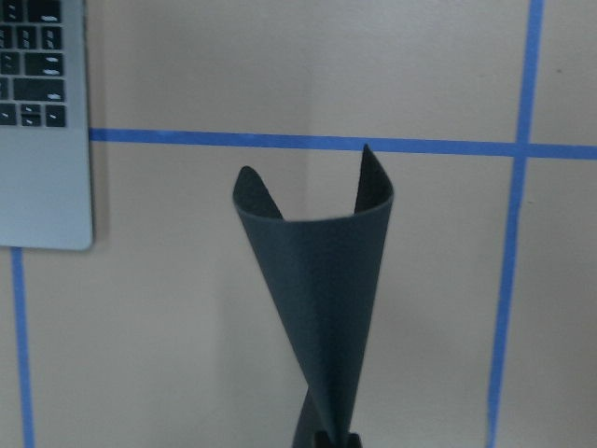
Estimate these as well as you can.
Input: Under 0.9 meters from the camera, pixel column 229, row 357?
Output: yep
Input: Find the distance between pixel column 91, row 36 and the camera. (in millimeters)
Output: 319 millimeters
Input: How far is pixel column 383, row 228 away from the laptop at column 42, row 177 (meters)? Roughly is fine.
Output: 0.31 meters
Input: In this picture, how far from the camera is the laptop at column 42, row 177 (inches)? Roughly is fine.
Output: 13 inches
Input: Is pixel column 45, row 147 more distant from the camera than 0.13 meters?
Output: yep
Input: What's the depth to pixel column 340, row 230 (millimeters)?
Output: 104 millimeters
